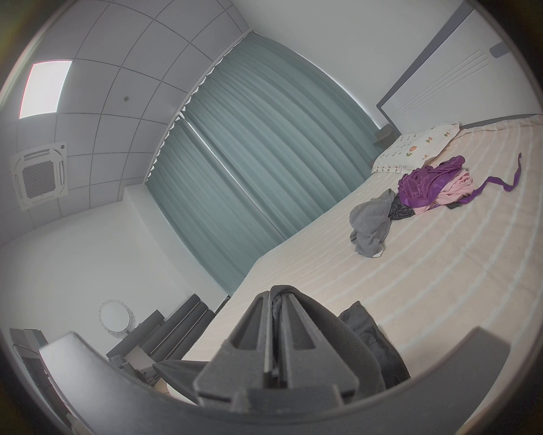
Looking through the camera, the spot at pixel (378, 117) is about 1.08 m away.
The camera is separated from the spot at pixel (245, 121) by 1.58 m.
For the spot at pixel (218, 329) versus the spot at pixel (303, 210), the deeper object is the spot at pixel (303, 210).
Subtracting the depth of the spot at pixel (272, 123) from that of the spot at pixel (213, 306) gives 0.64 m.
